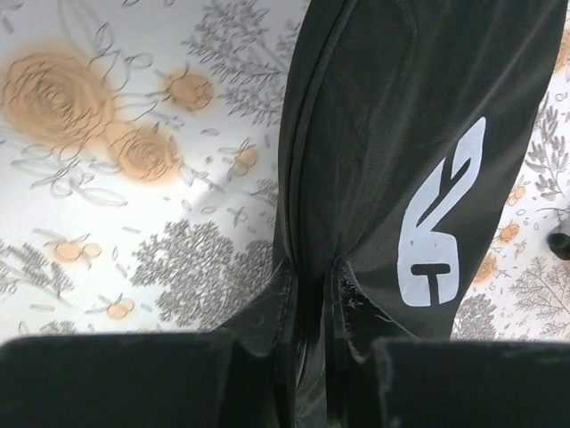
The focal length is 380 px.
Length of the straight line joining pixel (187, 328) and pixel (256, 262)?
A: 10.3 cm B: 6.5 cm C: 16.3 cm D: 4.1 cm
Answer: B
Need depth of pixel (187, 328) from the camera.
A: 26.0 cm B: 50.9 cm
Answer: A
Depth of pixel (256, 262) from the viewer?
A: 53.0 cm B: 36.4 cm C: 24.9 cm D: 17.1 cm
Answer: C
